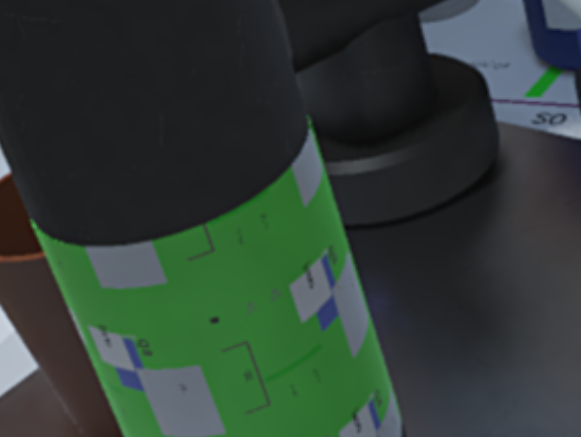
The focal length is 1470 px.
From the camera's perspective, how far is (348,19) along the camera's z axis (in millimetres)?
630

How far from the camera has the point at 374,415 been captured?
0.464 meters

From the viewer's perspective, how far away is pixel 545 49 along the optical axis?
2.442 feet

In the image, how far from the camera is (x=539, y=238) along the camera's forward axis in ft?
2.065

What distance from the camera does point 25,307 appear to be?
53.5 centimetres

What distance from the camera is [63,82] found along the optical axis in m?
0.378
